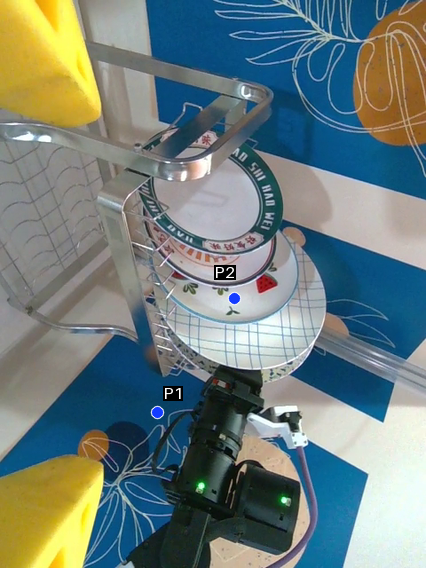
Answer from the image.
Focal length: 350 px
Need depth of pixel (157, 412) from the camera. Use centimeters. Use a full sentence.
In this image, the depth of pixel (157, 412) is roughly 72.7 cm.

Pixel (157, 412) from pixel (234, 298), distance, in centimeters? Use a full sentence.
The real-world distance between pixel (157, 412) and pixel (234, 298) is approximately 39.7 cm.

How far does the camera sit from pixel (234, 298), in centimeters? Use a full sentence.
Pixel (234, 298) is at a depth of 45.2 cm.

